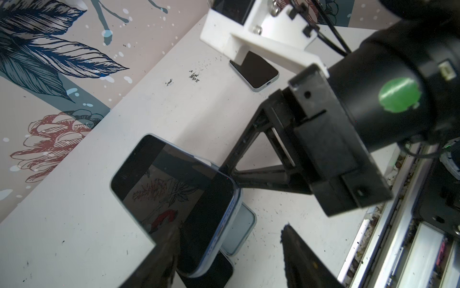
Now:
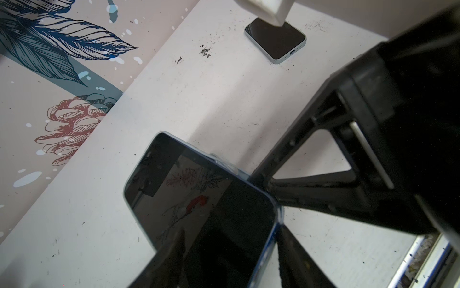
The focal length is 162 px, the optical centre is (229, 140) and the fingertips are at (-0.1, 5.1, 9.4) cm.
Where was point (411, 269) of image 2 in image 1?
[359, 254]
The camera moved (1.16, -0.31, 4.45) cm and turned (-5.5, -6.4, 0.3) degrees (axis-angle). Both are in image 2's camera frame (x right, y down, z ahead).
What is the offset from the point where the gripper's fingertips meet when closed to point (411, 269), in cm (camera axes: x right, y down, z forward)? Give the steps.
Match in image 1: (359, 254)
Lens distortion: small
With the camera's turn undone = (359, 254) rotated by (5.5, 6.4, -0.3) degrees = (382, 241)
Disparity in x = 382 − 411 = -29 px
Pixels from centre = 382 − 229 = 153 px
Depth = (focal length × move right − pixels from centre × move ahead) ÷ disparity = (162 × 1.16 − 153 × 4.45) ÷ (-29) = (187.92 − 680.85) ÷ (-29) = -492.93 ÷ (-29) = 17.0 cm
Right of the camera ≈ 19.2 cm
Down from the camera ≈ 12.7 cm
Offset = (right, down, depth) − fingertips = (19.2, 12.7, 17.0) − (-0.1, 5.1, 9.4) = (19.3, 7.6, 7.6) cm
Would the fingertips close on that exact spot? no
